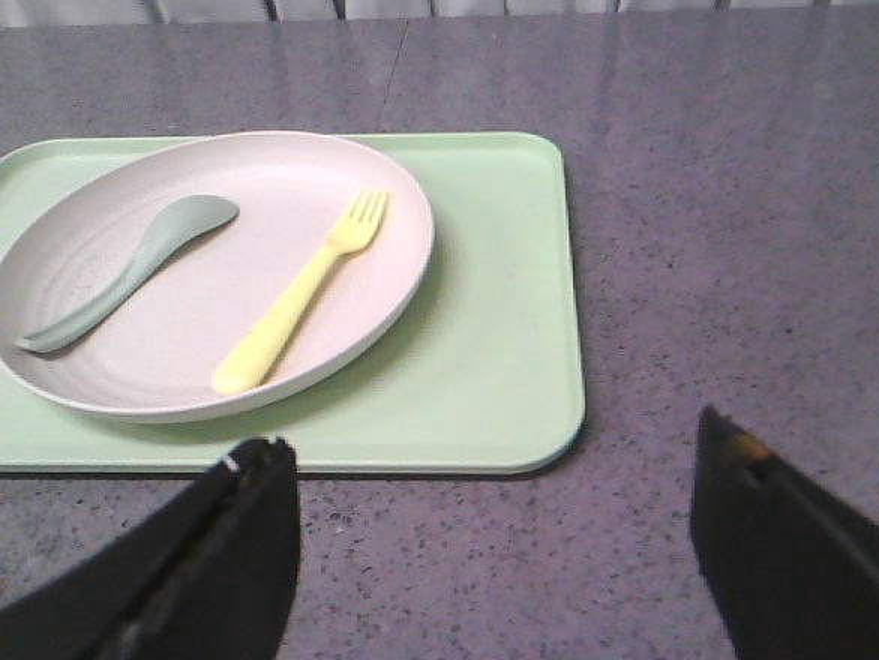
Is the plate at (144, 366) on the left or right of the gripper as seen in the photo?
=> left
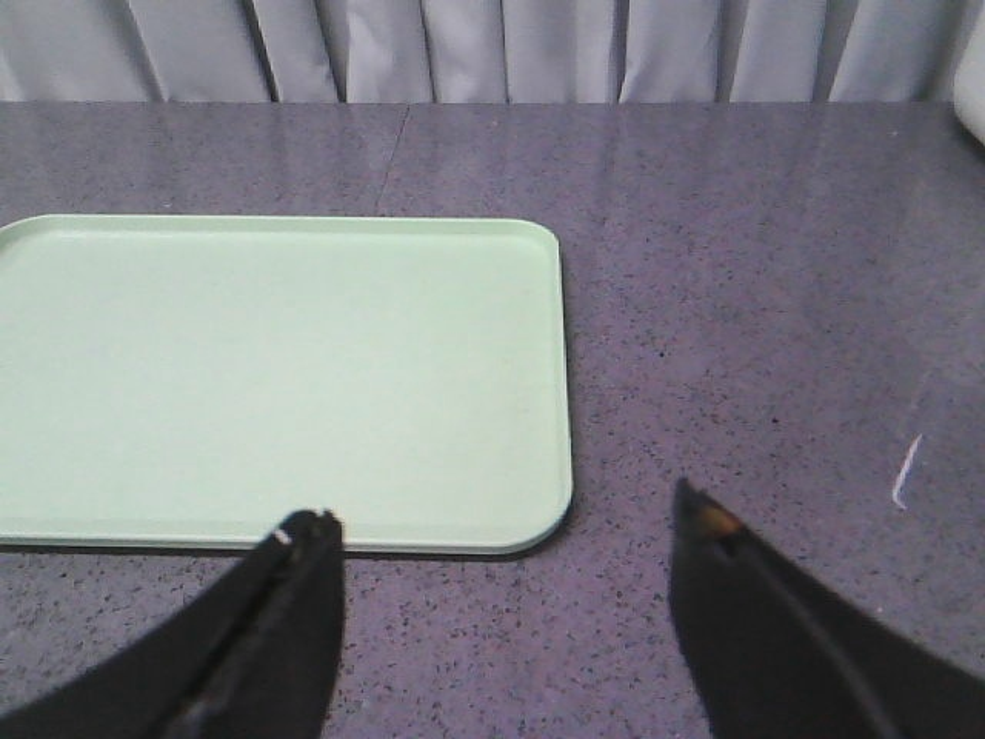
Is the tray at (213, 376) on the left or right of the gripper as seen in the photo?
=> left
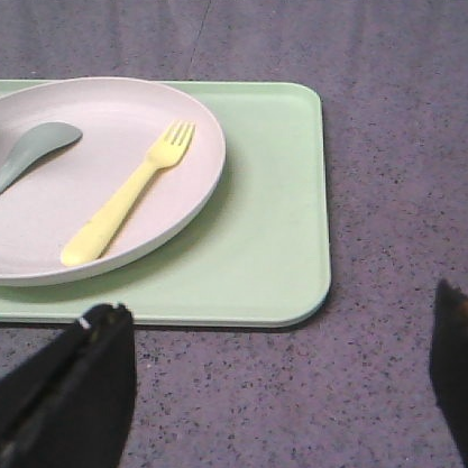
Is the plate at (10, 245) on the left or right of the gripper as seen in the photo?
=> left
